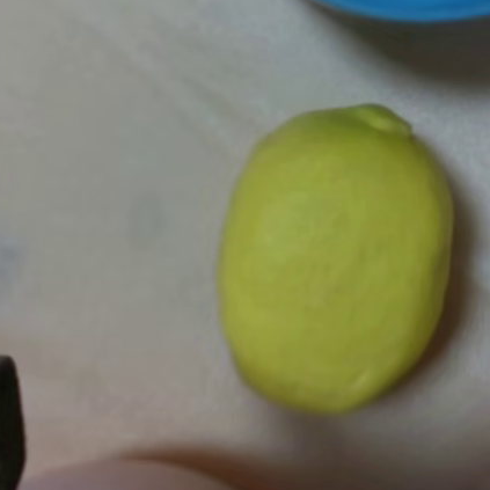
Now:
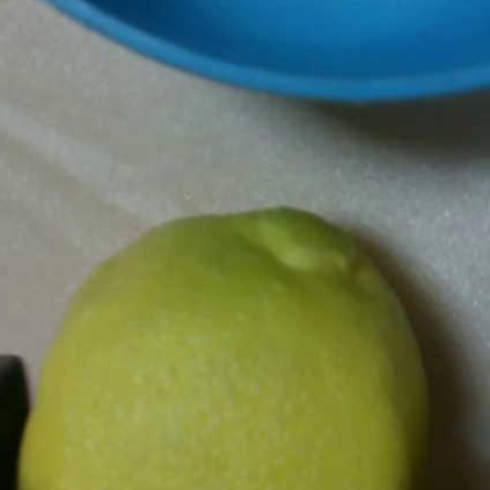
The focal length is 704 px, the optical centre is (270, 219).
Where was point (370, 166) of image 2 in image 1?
[417, 92]
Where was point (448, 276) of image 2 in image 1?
[467, 165]
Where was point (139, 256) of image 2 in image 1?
[293, 124]
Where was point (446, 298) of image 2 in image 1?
[465, 180]
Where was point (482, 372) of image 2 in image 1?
[489, 229]
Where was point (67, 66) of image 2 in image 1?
[227, 30]
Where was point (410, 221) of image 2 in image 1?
[442, 129]
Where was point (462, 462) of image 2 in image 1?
[475, 292]
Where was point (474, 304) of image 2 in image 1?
[483, 183]
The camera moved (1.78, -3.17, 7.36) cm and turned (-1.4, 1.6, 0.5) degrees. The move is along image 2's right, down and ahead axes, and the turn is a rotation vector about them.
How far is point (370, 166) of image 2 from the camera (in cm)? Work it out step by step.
Match in image 1: (417, 92)
Lens distortion: small
Corrected for the turn = (417, 92) rotated by (1.4, -1.6, -0.5) degrees = (396, 74)
Disparity in y = 74 - 166 = -92 px
Pixels from centre = 74 - 219 = -145 px
Depth = (focal length × move down - pixels from centre × move ahead) / disparity = (704 × (-3.17) - (-145) × 7.36) / (-92) = (-2231.68 - (-1067.2)) / (-92) = -1164.48 / (-92) = 12.7 cm
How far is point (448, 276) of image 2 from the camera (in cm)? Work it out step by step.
Match in image 1: (467, 165)
Lens distortion: small
Corrected for the turn = (467, 165) rotated by (1.4, -1.6, -0.5) degrees = (446, 146)
Disparity in y = 146 - 276 = -130 px
Pixels from centre = 146 - 219 = -73 px
Depth = (focal length × move down - pixels from centre × move ahead) / disparity = (704 × (-3.17) - (-73) × 7.36) / (-130) = (-2231.68 - (-537.28)) / (-130) = -1694.4 / (-130) = 13.0 cm
